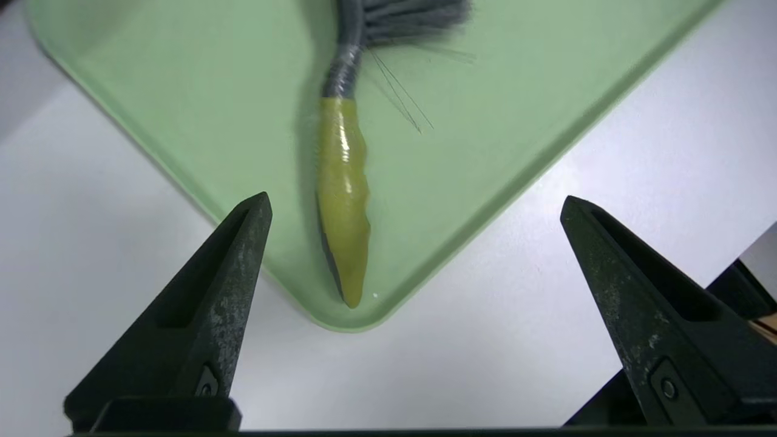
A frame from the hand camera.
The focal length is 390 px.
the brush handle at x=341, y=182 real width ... 3 centimetres
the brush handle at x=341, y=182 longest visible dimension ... 11 centimetres
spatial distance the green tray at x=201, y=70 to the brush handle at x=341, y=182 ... 11 centimetres
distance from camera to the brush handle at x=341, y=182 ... 21 centimetres
